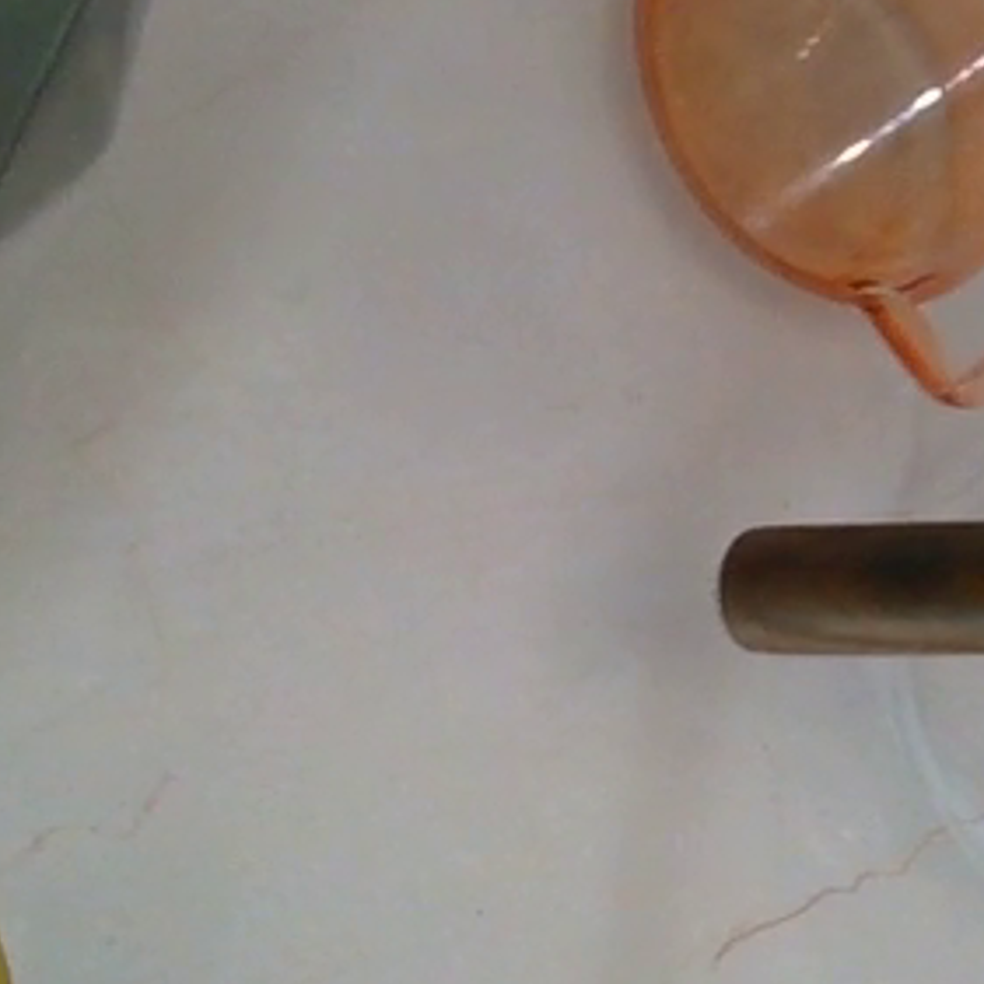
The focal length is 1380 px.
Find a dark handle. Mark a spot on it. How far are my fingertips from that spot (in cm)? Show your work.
Where the fingertips would meet: at (690, 944), depth ≈ 9.4 cm
Dark handle: at (894, 590), depth ≈ 21.5 cm
Forward = object depth - fingertip depth = 21.5 - 9.4 = 12.1 cm
Right of the fingertips ≈ 3.4 cm
Down from the fingertips ≈ -1.0 cm
Straight-line distance = √(forward² + right² + down²) = √(12.1² + 3.4² + (-1.0)²) = 12.6 cm
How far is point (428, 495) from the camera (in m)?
0.243
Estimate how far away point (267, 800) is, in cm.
21.7
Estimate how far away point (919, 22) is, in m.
0.239
